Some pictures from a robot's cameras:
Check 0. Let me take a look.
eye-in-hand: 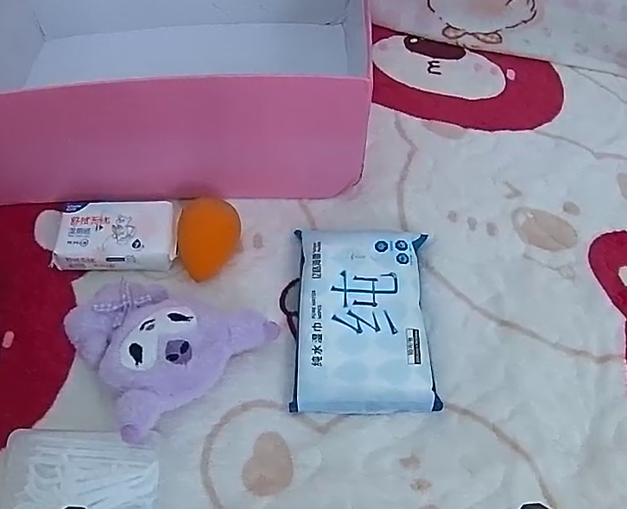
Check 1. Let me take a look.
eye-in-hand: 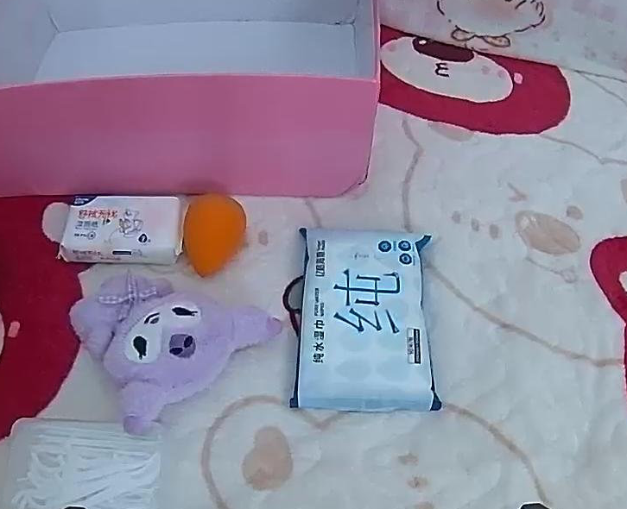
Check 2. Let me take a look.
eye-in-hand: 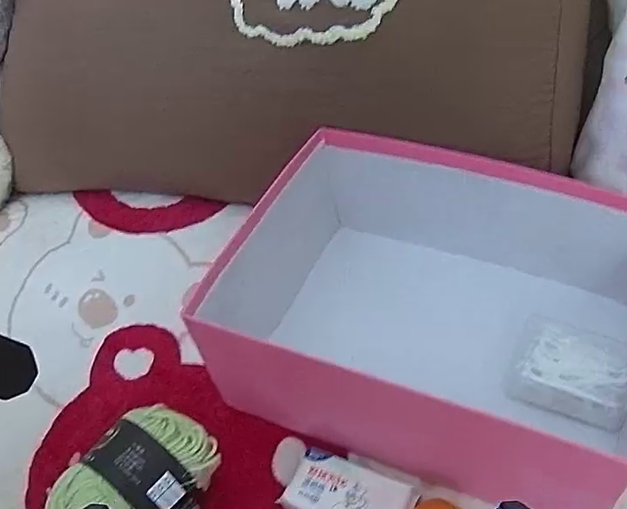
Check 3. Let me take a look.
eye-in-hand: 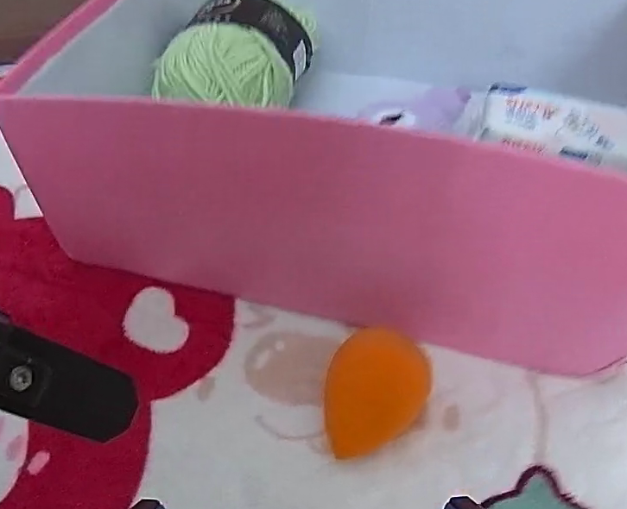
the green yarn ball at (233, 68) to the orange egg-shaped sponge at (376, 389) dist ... 19.0 centimetres.
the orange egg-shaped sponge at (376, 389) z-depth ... 23.1 centimetres.
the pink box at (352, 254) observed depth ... 25.0 centimetres.
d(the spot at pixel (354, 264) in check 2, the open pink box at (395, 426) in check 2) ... 20.5 centimetres.
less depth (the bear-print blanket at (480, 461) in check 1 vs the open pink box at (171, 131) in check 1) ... The bear-print blanket.
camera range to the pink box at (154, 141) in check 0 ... 38.6 centimetres.
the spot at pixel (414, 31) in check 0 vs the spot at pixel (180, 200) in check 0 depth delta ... 10.0 centimetres.
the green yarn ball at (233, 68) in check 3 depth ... 33.1 centimetres.
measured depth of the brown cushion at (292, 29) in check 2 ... 48.4 centimetres.
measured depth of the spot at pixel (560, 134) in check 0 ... 48.4 centimetres.
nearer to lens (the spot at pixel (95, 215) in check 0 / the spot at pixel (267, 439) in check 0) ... The spot at pixel (267, 439) in check 0.
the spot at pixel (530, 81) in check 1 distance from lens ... 52.5 centimetres.
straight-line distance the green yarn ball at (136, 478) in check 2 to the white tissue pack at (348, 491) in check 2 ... 13.5 centimetres.
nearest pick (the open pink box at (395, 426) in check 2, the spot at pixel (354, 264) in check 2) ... The open pink box at (395, 426) in check 2.
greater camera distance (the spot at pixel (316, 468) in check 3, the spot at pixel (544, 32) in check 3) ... The spot at pixel (544, 32) in check 3.
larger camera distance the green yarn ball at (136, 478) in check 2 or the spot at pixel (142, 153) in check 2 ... The spot at pixel (142, 153) in check 2.
